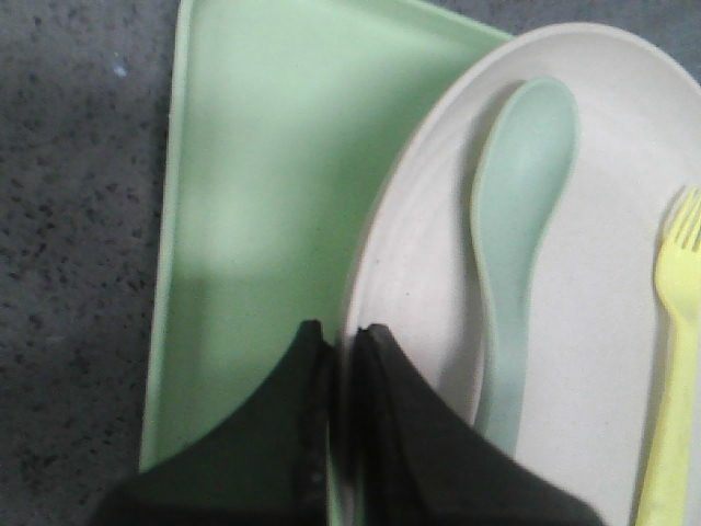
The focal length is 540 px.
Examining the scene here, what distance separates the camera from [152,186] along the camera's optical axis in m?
0.157

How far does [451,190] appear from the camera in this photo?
0.170 meters

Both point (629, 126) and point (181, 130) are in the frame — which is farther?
point (629, 126)

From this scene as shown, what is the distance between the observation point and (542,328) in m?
0.191

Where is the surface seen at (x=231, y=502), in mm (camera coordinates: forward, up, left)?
(57, -28, 13)

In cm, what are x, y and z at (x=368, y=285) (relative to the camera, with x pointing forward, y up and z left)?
(14.9, -1.3, -0.5)

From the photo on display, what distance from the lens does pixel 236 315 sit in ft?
0.533

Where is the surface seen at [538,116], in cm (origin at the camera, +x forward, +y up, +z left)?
(18.0, 4.1, -6.2)

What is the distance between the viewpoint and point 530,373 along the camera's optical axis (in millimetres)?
186

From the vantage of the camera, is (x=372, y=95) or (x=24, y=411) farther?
(x=372, y=95)

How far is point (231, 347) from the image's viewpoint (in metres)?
0.160

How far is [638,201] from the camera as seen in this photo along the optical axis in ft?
0.714

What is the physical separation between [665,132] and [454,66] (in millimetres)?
86

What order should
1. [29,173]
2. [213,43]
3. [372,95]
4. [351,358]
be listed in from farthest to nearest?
[372,95] → [213,43] → [29,173] → [351,358]

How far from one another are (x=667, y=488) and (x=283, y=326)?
0.165 m

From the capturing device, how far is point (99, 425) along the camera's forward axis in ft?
0.465

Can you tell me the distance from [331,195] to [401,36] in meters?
0.072

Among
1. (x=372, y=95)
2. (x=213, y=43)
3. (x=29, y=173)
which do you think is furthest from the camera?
(x=372, y=95)

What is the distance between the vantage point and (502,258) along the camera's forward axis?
0.178 metres

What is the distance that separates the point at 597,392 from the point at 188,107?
0.176 metres

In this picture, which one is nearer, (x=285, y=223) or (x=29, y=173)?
(x=29, y=173)

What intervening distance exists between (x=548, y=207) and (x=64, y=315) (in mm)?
155

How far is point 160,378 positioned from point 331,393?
5.5 cm
